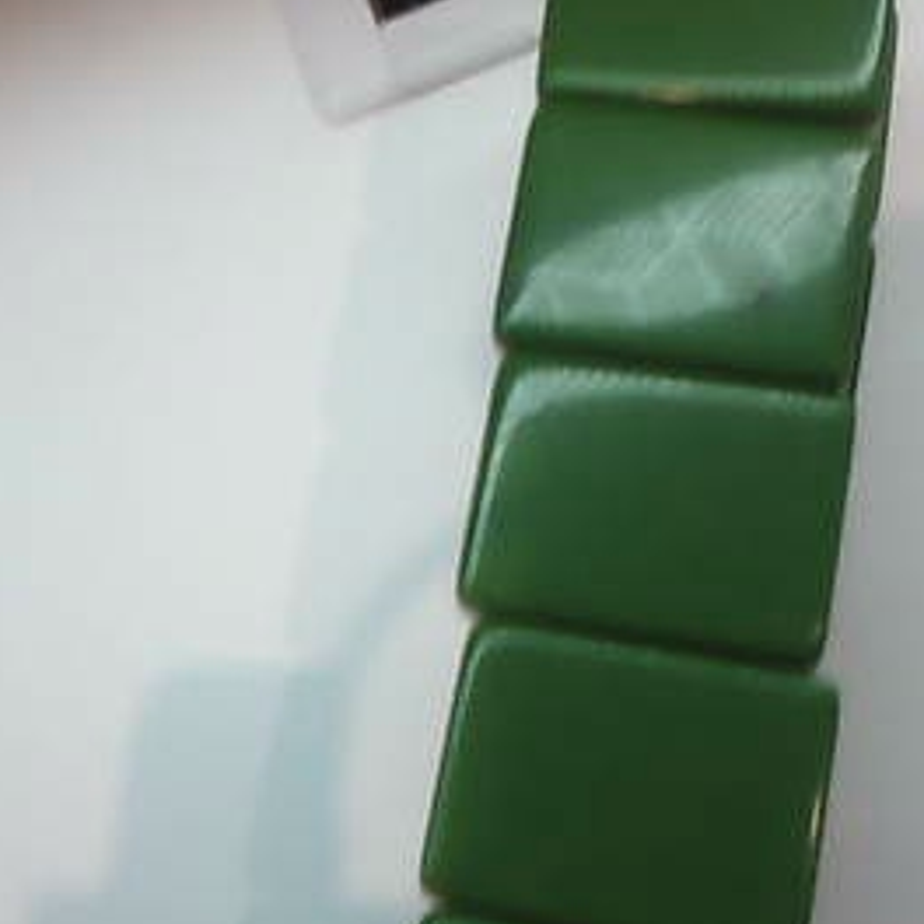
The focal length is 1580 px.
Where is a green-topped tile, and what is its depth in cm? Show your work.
Pixel: (628, 789)
Opposite edges: (442, 760), (817, 833)
Size in the image = sqrt((817 - 442)**2 + (833 - 760)**2) = 382 px
Physical size ~ 4.2 cm
Distance = focal length * physical size / size in the image = 1580 * 4.2 / 382 = 17.4 cm
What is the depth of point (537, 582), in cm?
18.5
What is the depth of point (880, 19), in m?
0.198
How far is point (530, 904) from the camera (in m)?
0.176
